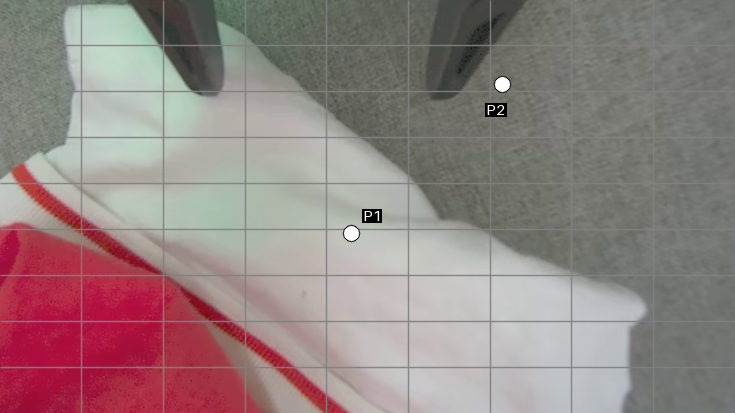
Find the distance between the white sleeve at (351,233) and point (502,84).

Looks like 1.9 inches.

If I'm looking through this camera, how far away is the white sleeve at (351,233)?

I'd say 4.0 inches.

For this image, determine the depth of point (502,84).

I'd say 4.5 inches.

